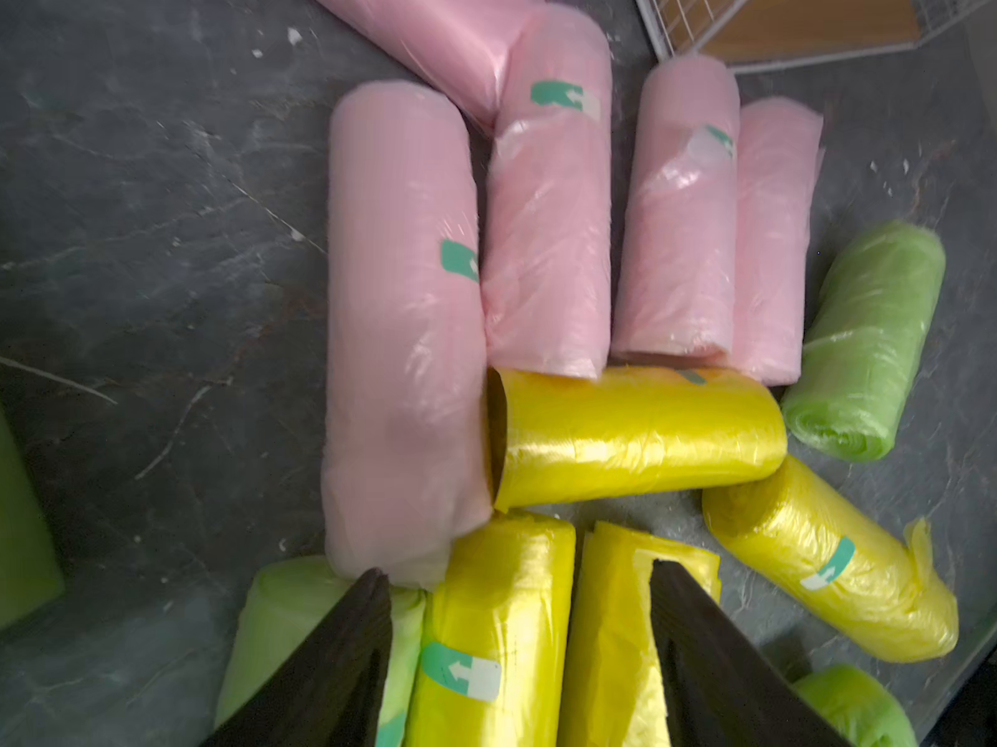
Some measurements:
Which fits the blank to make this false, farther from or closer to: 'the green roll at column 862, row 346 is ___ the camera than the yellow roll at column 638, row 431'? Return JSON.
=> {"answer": "closer to"}
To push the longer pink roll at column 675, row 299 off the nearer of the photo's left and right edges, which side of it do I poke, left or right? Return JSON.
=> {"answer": "left"}
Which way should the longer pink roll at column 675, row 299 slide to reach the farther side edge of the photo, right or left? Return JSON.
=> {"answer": "left"}
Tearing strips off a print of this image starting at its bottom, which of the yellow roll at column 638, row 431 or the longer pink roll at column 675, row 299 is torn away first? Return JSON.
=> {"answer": "the yellow roll"}
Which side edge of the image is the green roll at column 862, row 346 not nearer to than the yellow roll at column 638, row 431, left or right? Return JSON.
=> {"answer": "left"}
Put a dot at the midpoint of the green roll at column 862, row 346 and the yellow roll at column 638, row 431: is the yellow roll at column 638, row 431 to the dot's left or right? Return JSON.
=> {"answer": "left"}
